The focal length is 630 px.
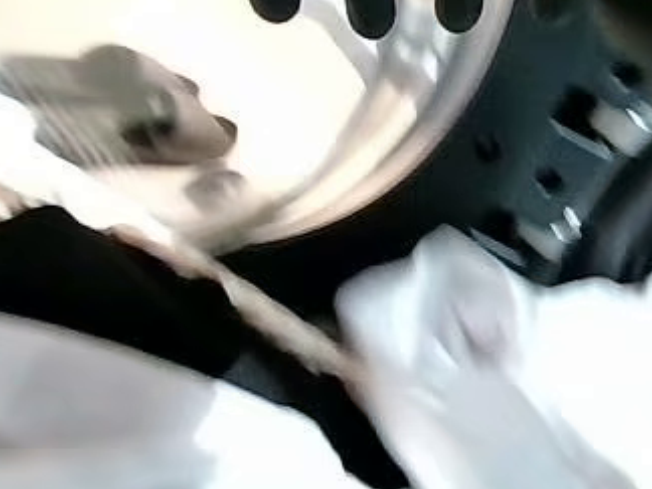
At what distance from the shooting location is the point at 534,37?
0.824 ft

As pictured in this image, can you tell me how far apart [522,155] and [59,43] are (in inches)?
7.71

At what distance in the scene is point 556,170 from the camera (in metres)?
0.270

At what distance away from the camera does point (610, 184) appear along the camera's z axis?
26.7cm

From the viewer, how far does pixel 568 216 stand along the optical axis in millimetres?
273

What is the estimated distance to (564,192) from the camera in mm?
272

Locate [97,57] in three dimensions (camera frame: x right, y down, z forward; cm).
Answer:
(-9.0, -7.5, 25.4)

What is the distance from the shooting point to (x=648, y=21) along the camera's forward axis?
0.057 m

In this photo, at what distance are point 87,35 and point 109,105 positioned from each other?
0.028 metres

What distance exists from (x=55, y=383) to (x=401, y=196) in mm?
177

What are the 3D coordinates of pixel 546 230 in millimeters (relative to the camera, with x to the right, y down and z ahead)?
(100, -6, 277)

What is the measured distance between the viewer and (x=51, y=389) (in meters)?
0.150

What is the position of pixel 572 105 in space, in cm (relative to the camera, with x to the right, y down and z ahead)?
(10.6, -6.0, 25.8)

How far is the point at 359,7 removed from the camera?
0.156 m

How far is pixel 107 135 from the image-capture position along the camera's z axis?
0.860 ft
